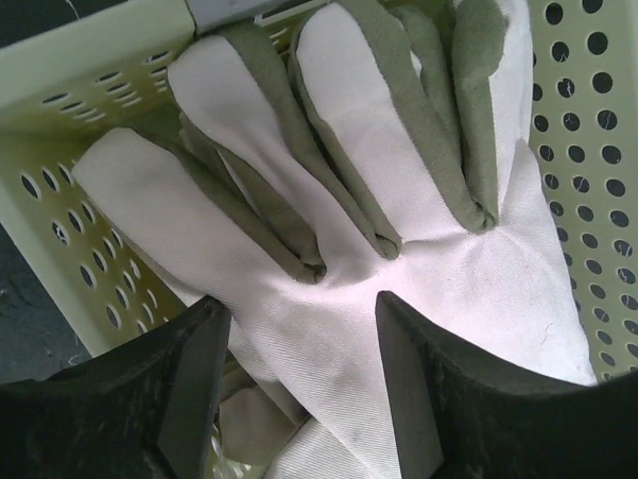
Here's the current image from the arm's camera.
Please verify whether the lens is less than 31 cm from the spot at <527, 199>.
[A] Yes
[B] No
A

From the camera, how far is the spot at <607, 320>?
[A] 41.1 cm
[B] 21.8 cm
B

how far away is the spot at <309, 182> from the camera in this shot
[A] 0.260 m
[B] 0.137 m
B

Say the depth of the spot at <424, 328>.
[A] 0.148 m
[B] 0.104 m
B

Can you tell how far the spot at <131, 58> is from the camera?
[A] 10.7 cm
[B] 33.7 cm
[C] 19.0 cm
A

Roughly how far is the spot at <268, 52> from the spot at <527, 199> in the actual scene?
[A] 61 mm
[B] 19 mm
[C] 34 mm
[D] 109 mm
D

